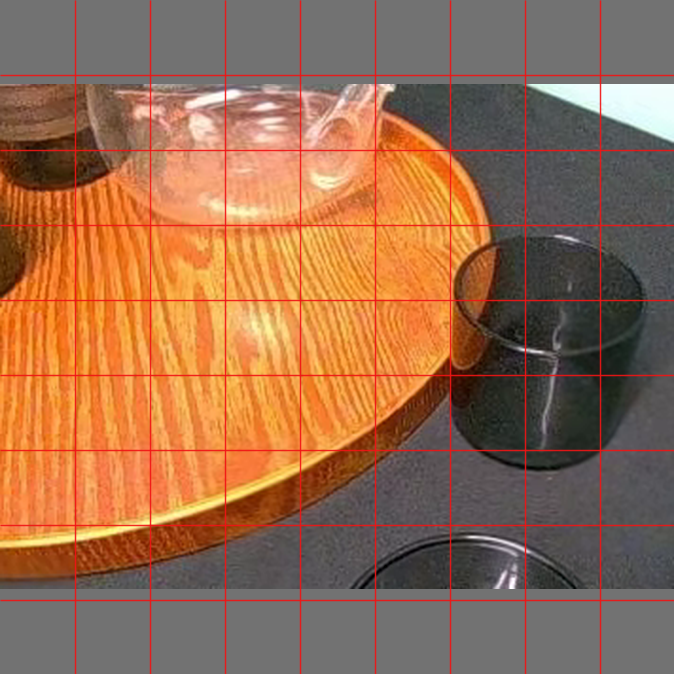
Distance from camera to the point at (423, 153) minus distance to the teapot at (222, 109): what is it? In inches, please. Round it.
3 inches
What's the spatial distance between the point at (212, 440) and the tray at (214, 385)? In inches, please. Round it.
1 inch
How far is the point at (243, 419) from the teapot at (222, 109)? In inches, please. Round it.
6 inches
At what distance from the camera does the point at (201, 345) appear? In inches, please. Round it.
13 inches
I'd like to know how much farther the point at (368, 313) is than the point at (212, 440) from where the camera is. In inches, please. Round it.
2 inches
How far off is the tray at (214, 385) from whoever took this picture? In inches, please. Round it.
12 inches
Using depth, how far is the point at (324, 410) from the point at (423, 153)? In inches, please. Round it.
8 inches
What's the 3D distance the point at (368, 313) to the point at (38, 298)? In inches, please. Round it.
6 inches
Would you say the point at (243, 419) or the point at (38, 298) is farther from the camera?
the point at (38, 298)
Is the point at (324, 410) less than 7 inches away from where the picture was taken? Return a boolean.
false
